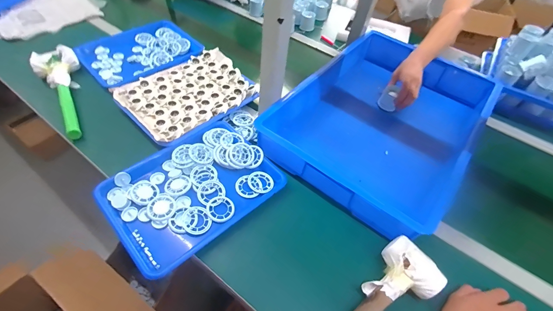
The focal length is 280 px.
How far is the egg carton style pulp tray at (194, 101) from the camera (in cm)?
76.4
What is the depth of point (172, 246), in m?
0.58
